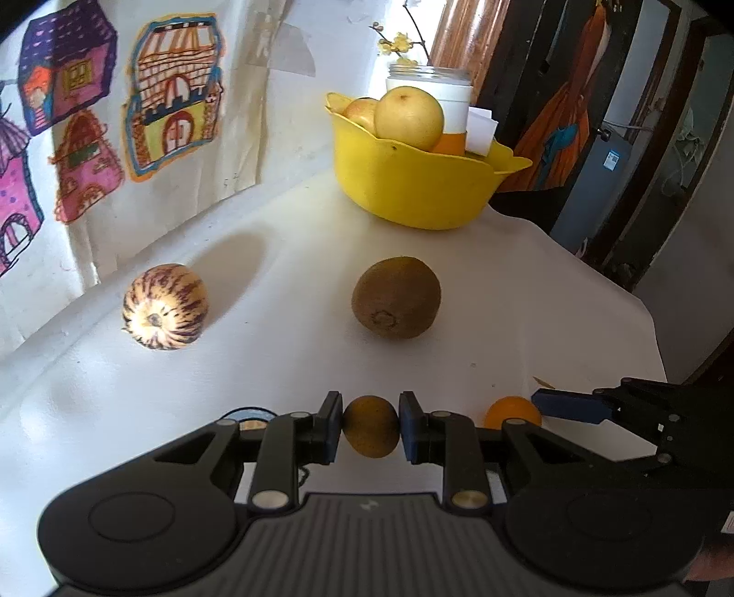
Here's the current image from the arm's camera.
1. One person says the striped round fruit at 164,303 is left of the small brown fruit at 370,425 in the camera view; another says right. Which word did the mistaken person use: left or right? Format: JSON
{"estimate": "right"}
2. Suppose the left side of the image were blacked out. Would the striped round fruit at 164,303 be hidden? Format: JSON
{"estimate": "yes"}
